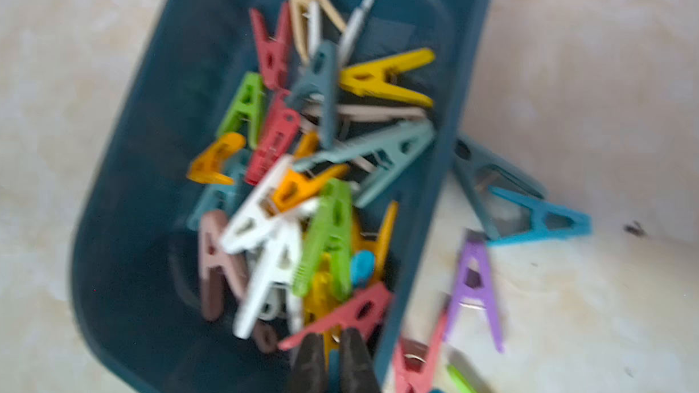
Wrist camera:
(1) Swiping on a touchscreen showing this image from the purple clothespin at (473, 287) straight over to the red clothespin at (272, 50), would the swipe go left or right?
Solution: left
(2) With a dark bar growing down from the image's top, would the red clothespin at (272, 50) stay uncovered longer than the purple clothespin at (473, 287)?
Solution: no
